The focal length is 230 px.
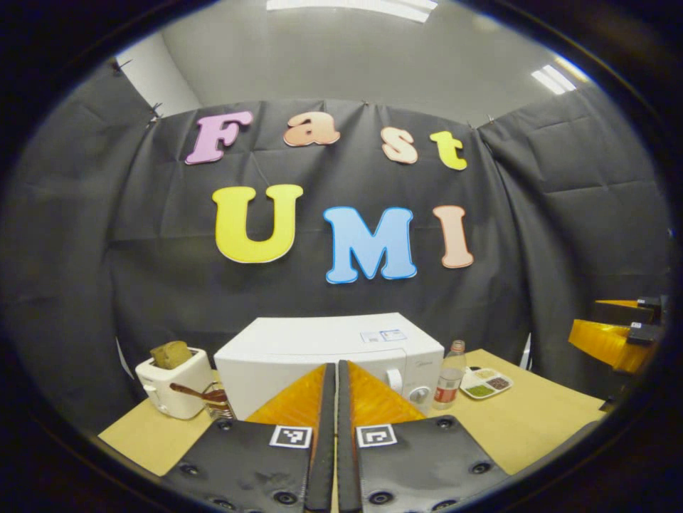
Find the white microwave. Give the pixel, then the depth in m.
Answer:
(321, 345), 0.421 m

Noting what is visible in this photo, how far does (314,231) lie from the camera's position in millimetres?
869

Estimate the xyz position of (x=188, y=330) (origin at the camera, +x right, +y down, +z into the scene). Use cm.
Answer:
(-59.9, 32.5, 69.5)

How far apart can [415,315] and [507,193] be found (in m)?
0.942

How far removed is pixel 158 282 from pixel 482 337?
4.710ft

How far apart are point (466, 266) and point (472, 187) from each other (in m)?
0.505

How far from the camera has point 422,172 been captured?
98.4 centimetres

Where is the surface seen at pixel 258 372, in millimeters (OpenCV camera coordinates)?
(-148, 236, 338)

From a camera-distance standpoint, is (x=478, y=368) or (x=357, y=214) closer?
(x=478, y=368)

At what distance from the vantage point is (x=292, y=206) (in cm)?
85.3

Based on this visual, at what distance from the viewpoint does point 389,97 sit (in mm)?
1166

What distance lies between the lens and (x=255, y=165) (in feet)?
2.824

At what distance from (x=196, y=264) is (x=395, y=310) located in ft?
2.694

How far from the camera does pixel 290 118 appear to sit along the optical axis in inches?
36.93

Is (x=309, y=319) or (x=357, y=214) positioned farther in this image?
(x=357, y=214)

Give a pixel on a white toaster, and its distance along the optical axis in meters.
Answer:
(183, 404), 0.341 meters

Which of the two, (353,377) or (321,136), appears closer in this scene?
(353,377)

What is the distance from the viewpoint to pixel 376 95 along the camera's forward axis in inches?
45.20

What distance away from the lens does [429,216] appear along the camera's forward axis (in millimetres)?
958
